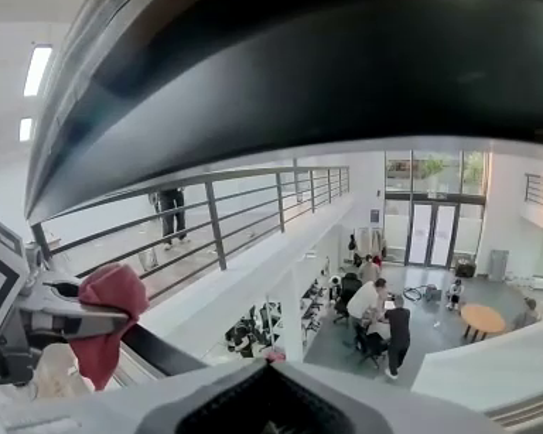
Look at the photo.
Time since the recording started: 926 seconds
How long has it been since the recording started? 926 seconds
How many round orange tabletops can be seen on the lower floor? There is one round orange tabletop.
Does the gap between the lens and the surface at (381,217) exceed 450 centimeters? Yes.
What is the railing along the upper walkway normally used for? It is used to stop people from falling off the edge.
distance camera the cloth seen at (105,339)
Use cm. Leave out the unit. 18
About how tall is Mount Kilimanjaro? About 5,895 metres
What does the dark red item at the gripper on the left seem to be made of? It seems to be made of fabric.
